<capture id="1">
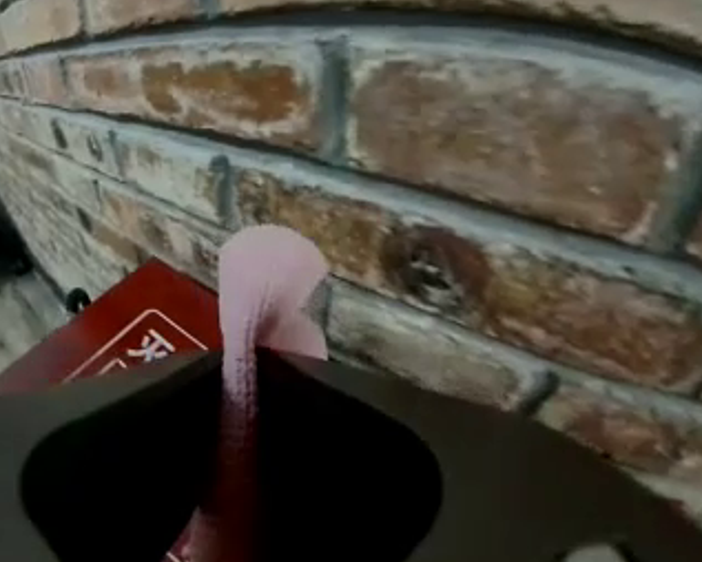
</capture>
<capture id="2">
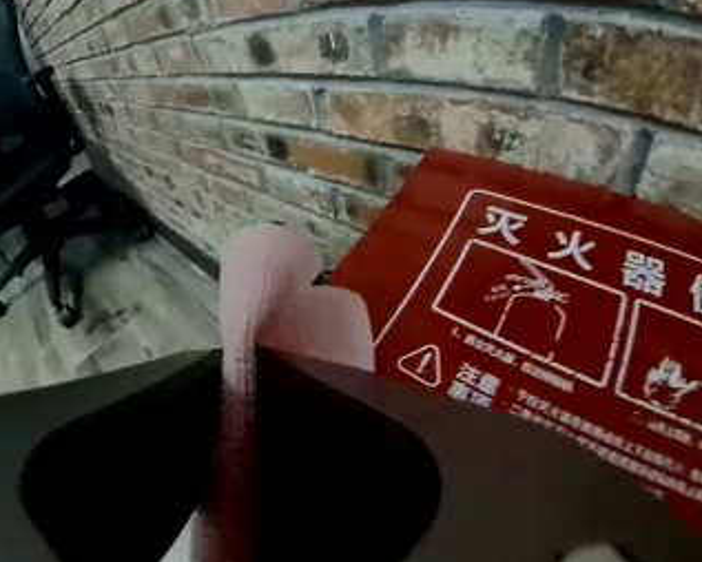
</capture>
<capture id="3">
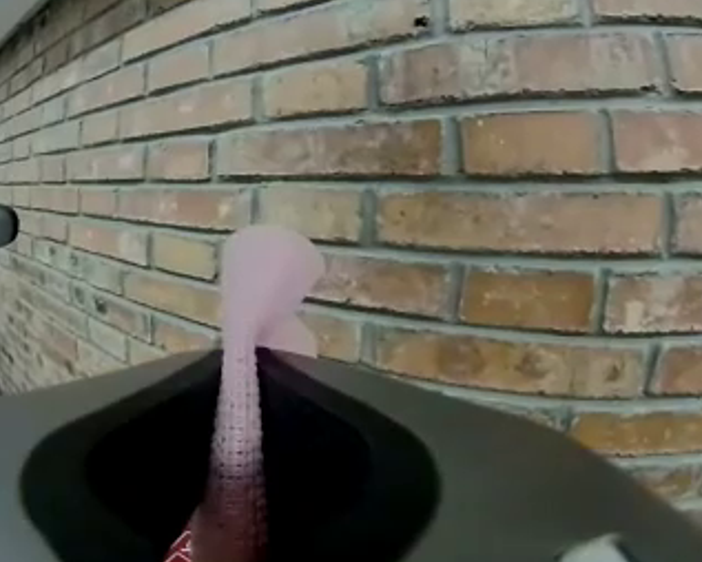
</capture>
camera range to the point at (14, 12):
290 mm.
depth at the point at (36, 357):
630 mm.
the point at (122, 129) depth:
354 mm.
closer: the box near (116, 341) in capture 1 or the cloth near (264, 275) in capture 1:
The cloth.
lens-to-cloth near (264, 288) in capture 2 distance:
110 mm.
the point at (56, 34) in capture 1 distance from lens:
140 mm.
